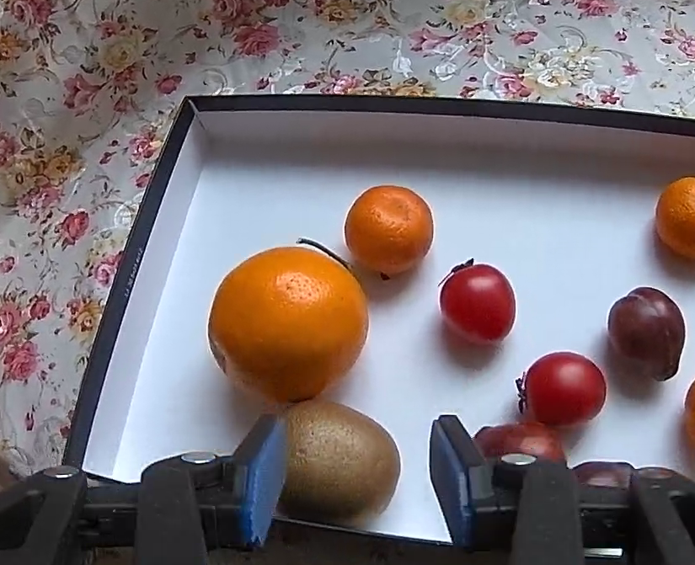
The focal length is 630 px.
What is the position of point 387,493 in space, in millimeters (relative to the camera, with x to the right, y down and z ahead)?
(15, 83, 239)

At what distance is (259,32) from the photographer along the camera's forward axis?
39.6 cm

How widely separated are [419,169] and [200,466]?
0.255 metres

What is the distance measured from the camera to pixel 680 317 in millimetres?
247

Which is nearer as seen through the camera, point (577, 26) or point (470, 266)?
point (470, 266)

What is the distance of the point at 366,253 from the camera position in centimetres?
28.8

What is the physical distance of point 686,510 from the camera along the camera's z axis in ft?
0.271

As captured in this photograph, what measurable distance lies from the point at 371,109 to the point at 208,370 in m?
0.156

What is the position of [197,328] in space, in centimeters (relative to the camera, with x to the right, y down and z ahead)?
(-7.6, 2.3, 31.2)

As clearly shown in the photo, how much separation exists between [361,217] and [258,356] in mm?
84

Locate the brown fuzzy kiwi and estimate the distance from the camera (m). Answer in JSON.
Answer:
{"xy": [339, 457], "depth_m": 0.232}

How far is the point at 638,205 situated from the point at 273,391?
20.5cm

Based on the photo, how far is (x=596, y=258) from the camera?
292mm

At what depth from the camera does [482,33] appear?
1.265ft

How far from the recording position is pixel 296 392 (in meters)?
0.252

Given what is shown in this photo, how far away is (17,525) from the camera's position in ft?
0.271

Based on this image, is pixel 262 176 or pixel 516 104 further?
pixel 262 176

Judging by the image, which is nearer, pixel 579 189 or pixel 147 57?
pixel 579 189
